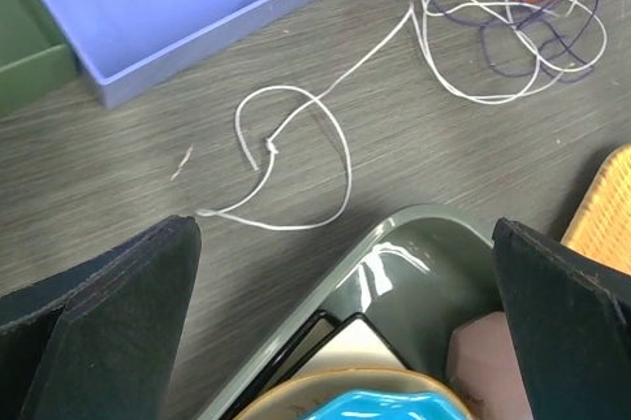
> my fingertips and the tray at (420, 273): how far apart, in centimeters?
The fingertips are 23.3 centimeters from the tray at (420, 273).
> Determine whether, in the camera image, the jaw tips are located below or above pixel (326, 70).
The jaw tips appear below pixel (326, 70) in the camera image.
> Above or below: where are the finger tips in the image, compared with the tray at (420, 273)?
In the image, the finger tips are above the tray at (420, 273).
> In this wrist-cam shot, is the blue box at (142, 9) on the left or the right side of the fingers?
I'd say left.
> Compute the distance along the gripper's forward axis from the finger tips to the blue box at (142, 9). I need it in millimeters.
About 190 millimeters along the axis.
